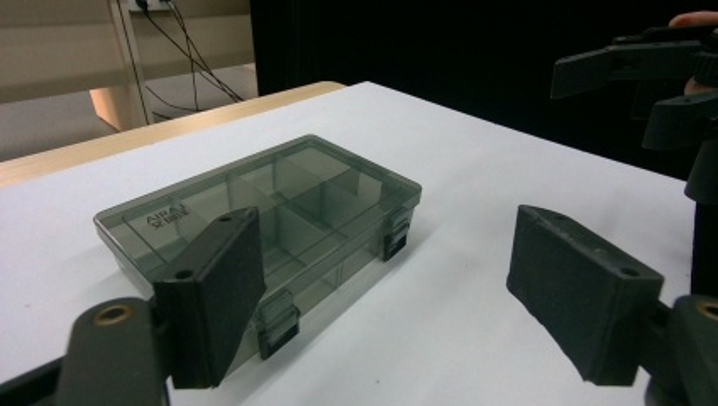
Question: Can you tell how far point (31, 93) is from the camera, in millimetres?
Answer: Maybe 1334 mm.

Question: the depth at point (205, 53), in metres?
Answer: Estimated at 1.712 m.

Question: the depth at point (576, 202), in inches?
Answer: 15.6 in or so.

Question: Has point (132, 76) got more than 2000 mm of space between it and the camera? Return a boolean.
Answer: false

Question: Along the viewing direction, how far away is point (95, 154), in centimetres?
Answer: It's 42.6 cm away.

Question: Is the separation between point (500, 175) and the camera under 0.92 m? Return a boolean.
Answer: true

